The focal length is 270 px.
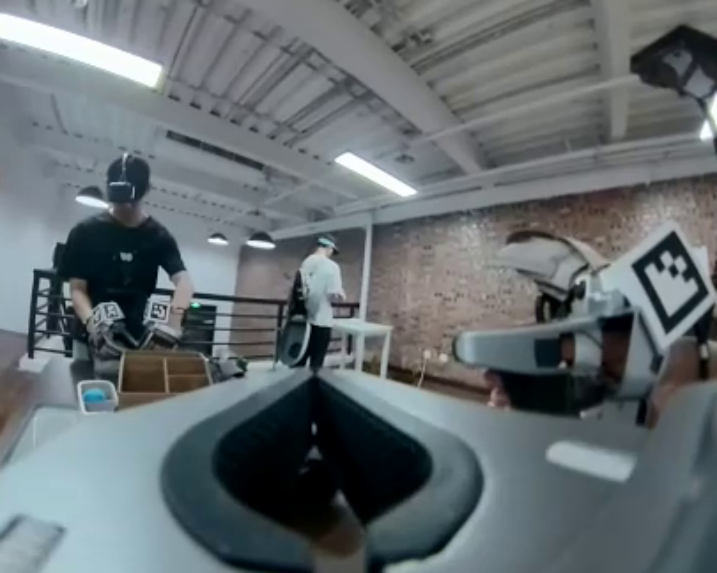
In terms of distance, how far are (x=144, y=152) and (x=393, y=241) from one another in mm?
4347

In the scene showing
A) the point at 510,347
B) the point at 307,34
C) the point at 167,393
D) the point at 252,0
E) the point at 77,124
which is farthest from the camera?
the point at 77,124

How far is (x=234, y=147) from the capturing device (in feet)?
8.451

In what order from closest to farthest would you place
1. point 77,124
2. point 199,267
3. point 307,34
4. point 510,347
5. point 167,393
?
point 510,347 < point 167,393 < point 307,34 < point 77,124 < point 199,267

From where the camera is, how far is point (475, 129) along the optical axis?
2683 millimetres

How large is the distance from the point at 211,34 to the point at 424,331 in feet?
14.033

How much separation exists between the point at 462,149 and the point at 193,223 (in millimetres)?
5309

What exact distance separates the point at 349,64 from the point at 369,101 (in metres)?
0.896

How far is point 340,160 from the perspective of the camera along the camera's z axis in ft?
7.782

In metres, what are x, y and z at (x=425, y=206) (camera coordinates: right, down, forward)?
(1.075, -1.227, 4.051)

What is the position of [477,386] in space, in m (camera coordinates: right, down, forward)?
(1.562, 1.321, 3.439)

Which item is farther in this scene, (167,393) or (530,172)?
(530,172)

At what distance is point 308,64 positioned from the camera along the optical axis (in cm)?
173.4

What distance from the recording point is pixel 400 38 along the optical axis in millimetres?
1504

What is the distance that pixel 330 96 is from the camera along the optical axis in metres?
2.174

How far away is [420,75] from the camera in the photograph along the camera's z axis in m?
1.904

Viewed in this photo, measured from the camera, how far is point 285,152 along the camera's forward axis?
309.5 cm

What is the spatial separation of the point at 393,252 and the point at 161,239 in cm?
379.0

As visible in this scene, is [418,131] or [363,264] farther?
[363,264]

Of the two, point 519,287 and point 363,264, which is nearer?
point 519,287

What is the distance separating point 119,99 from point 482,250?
4618mm

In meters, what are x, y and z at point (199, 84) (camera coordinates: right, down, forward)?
(-1.476, -1.934, 1.797)

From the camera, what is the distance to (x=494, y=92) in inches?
80.67
